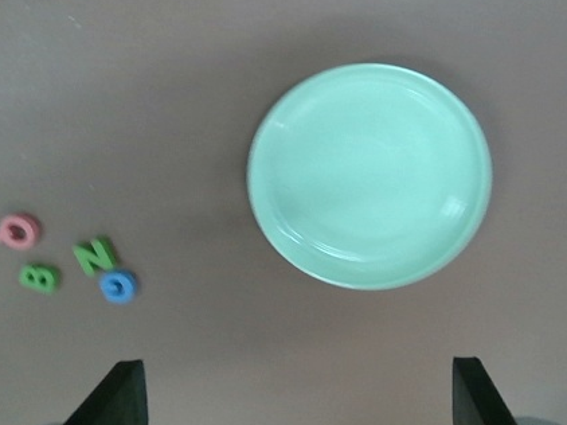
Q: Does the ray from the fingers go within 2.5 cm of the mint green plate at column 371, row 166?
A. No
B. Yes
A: A. No
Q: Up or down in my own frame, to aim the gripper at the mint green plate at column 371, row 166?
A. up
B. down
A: A. up
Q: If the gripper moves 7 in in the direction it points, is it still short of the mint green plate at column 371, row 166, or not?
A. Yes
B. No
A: A. Yes
